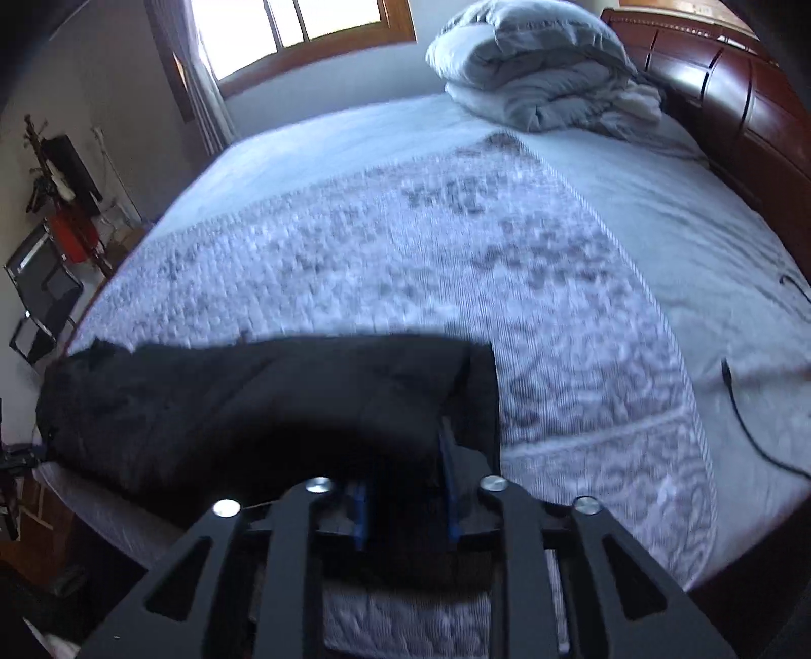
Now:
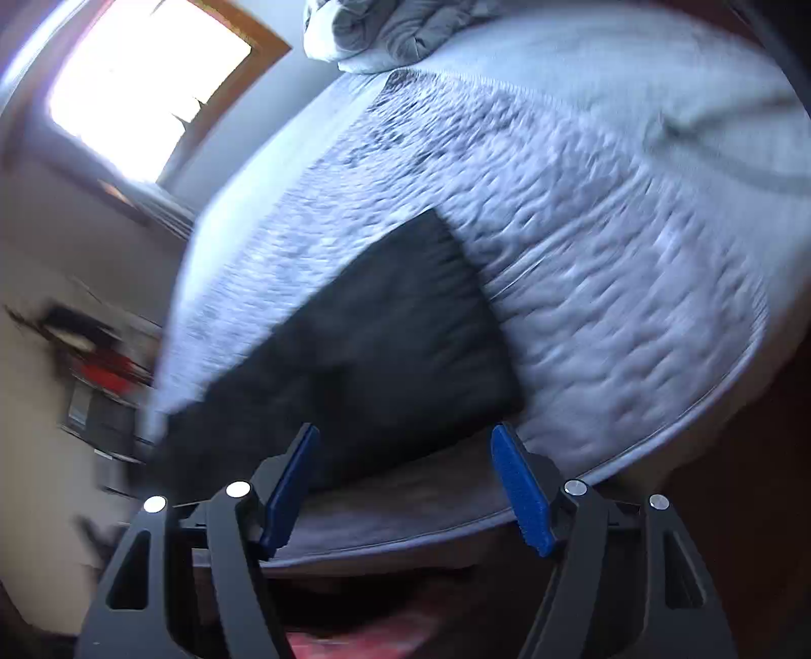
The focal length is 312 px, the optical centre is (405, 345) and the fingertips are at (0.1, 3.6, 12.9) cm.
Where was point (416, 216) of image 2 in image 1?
[465, 330]
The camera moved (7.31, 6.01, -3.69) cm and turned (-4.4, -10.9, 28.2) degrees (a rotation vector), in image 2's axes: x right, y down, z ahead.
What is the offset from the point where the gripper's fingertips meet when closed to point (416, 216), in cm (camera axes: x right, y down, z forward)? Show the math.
In image 1: (465, 330)
Lens distortion: small
Corrected for the turn = (465, 330) rotated by (4.4, 10.9, -28.2) degrees = (507, 262)
Disparity in x = 507 - 416 = 91 px
Pixels from centre = 507 - 405 = 102 px
Depth = (focal length * move right - pixels from centre * move ahead) / disparity = (312 * 7.31 - 102 * (-3.69)) / 91 = (2280.72 - (-376.38)) / 91 = 2657.1 / 91 = 29.2 cm
Right of the camera ≈ 1.1 cm
Down from the camera ≈ -12.9 cm
Offset = (right, down, depth) - fingertips = (1.1, -12.9, 29.2) - (0.1, 3.6, 12.9) = (1.0, -16.5, 16.3) cm
Between the fingers? no
